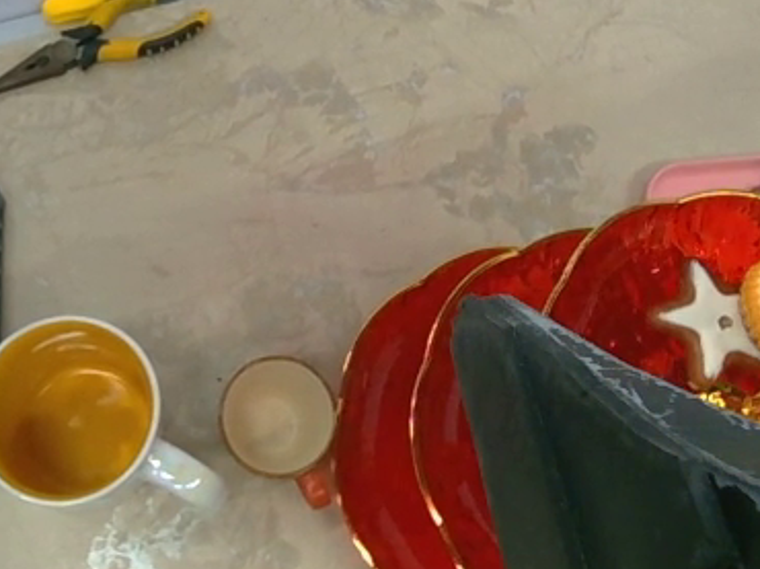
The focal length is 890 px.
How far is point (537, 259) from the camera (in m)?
0.358
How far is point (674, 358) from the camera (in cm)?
32.6
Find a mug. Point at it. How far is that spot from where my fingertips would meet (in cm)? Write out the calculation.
Where the fingertips would meet: at (206, 318), depth ≈ 14.8 cm
Mug: at (280, 405), depth ≈ 52.5 cm
Forward = object depth − fingertip depth = 52.5 − 14.8 = 37.7 cm
Right of the fingertips ≈ 2.4 cm
Down from the fingertips ≈ 11.6 cm
Straight-line distance = √(forward² + right² + down²) = √(37.7² + 2.4² + 11.6²) = 39.5 cm
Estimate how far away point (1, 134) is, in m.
0.589
